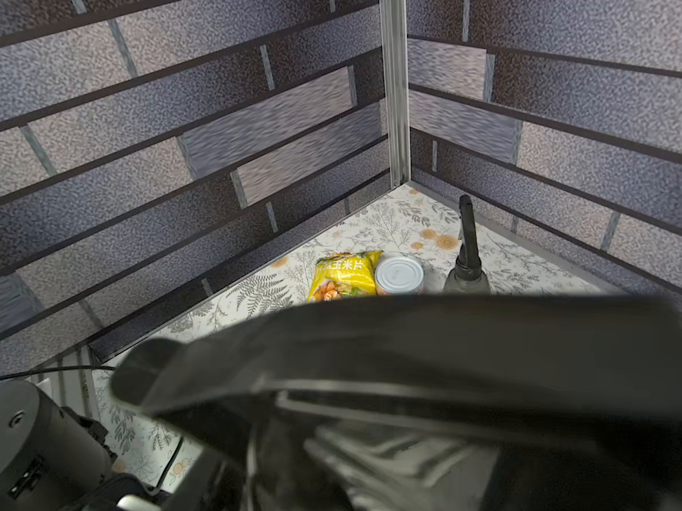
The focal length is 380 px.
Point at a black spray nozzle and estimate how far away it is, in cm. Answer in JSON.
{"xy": [467, 267], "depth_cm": 45.9}
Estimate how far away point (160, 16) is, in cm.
53.7
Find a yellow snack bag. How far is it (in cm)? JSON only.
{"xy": [345, 270], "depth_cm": 64.4}
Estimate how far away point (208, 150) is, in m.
0.66
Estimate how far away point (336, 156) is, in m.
0.83
